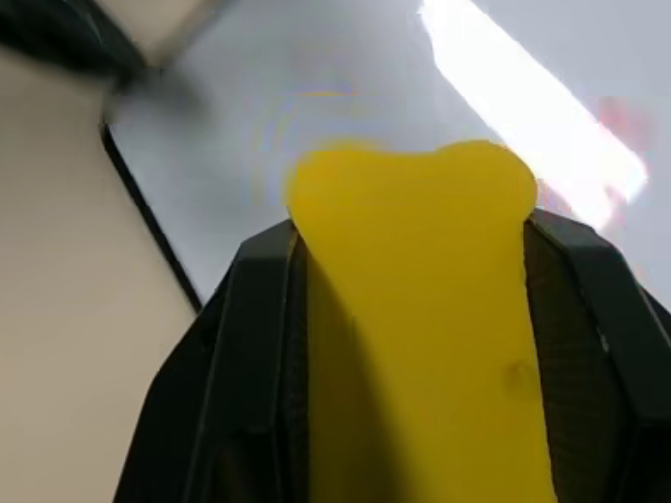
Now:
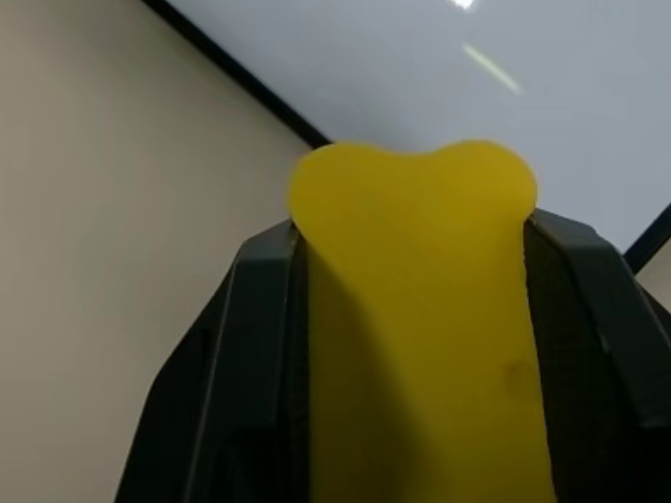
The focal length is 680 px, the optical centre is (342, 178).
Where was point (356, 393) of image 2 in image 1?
moved
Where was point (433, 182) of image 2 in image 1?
moved
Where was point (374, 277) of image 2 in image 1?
moved
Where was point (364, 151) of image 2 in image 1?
moved
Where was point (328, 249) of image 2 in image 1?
moved
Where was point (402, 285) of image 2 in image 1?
moved
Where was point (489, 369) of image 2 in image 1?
moved
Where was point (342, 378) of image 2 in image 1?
moved
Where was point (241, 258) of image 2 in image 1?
on the gripper
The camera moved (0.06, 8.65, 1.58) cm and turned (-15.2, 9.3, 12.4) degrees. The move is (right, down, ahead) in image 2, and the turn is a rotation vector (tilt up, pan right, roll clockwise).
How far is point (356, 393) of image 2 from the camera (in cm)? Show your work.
In image 1: it moved, so can't triangulate
Depth ≈ 8.4 cm
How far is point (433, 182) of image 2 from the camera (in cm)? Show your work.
In image 1: it moved, so can't triangulate
Depth ≈ 9.5 cm
